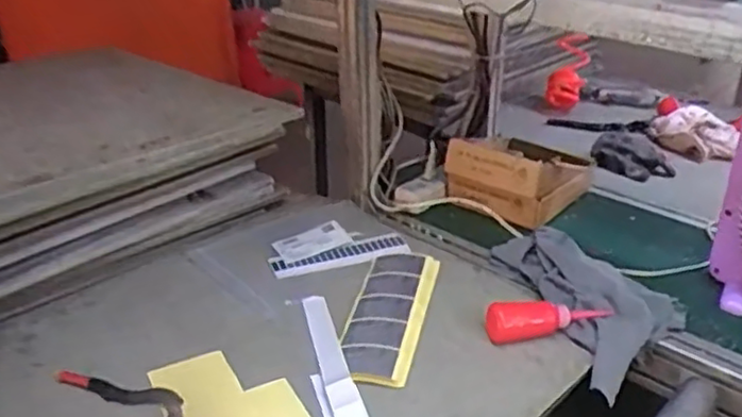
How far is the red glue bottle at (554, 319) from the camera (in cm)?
88.1
